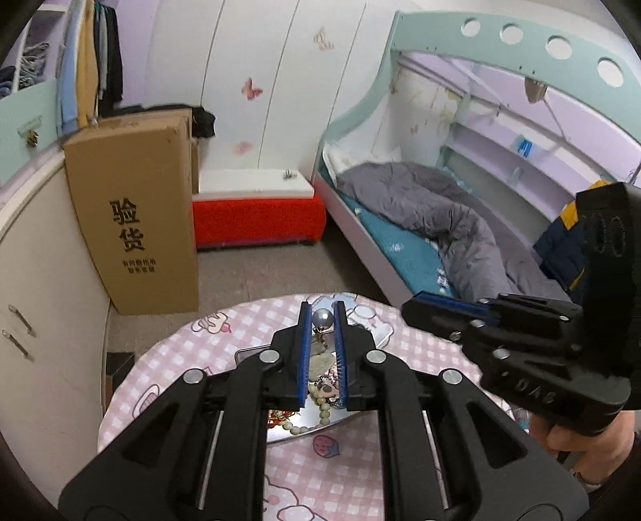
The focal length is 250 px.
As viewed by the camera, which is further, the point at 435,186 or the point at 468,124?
the point at 468,124

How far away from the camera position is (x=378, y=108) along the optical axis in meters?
1.468

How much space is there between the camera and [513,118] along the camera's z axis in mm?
1256

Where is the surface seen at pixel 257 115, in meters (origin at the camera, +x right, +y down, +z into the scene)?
(-0.373, -0.753, 1.246)

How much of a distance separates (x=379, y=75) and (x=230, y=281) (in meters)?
1.550

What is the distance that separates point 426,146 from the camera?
1.816 meters

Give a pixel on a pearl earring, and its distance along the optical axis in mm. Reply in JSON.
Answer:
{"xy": [323, 320], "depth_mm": 128}

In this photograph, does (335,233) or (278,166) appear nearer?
(278,166)

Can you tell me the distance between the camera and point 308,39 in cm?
102.3

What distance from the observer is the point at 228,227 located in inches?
49.09

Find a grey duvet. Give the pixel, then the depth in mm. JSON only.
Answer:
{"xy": [441, 217], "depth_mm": 1076}

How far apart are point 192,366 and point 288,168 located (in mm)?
1472

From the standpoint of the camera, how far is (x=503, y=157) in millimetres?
1395

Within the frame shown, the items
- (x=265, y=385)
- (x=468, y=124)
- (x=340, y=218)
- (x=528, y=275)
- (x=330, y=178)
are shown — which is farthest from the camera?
(x=468, y=124)

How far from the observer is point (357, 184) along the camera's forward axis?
1.312 metres

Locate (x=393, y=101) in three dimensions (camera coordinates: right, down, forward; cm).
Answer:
(49.1, -101.4, 146.1)

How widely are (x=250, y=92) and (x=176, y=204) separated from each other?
839 millimetres

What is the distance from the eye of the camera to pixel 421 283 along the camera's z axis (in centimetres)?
90.8

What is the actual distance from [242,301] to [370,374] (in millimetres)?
1185
